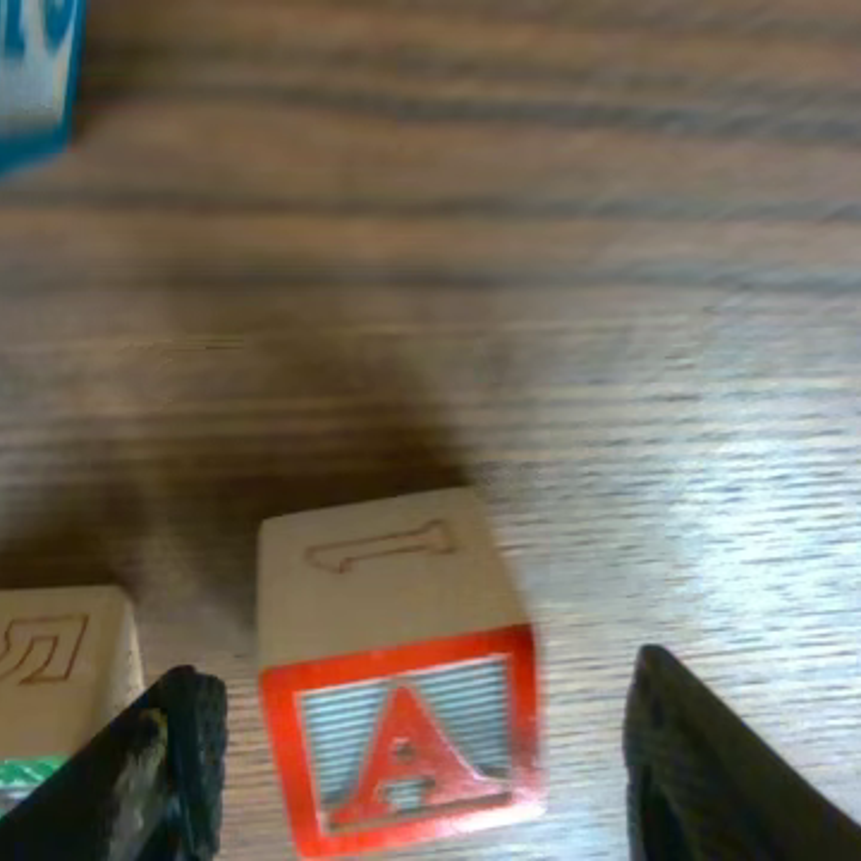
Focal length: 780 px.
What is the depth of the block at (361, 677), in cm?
8.2
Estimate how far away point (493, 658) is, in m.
0.082
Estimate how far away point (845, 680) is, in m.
0.132
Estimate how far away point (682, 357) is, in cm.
10.4
